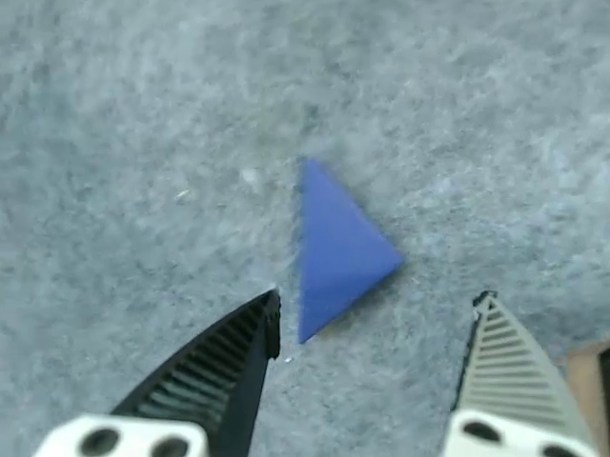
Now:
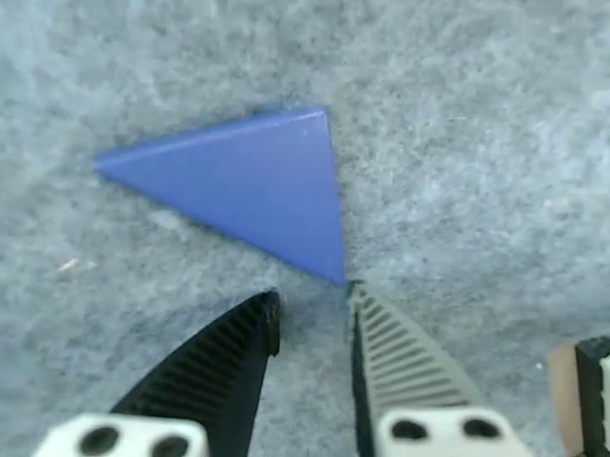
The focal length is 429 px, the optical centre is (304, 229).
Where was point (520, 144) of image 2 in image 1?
[522, 154]
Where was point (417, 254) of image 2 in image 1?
[434, 237]
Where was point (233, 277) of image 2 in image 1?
[284, 237]
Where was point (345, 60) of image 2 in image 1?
[377, 81]
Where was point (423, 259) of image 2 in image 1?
[439, 242]
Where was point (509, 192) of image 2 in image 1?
[510, 193]
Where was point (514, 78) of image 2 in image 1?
[515, 100]
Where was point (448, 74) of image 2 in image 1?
[459, 95]
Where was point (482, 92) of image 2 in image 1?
[487, 110]
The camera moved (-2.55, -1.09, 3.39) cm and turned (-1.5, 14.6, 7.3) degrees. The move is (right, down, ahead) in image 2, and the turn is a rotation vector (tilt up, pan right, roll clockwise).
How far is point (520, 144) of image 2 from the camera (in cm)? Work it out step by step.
Match in image 1: (522, 154)
Lens distortion: small
Without the rotation = (522, 154) rotated by (1.5, -14.6, -7.3) degrees = (388, 131)
Disparity in x = 388 - 520 = -132 px
Pixels from centre = 388 - 304 = 84 px
Depth = (focal length · move right - pixels from centre · move ahead) / disparity = (429 · (-2.55) - 84 · 3.39) / (-132) = (-1093.95 - 284.76) / (-132) = -1378.71 / (-132) = 10.4 cm
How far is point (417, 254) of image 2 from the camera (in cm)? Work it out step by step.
Match in image 1: (434, 237)
Lens distortion: small
Without the rotation = (434, 237) rotated by (1.5, -14.6, -7.3) degrees = (320, 217)
Disparity in x = 320 - 417 = -97 px
Pixels from centre = 320 - 304 = 16 px
Depth = (focal length · move right - pixels from centre · move ahead) / disparity = (429 · (-2.55) - 16 · 3.39) / (-97) = (-1093.95 - 54.24) / (-97) = -1148.19 / (-97) = 11.8 cm
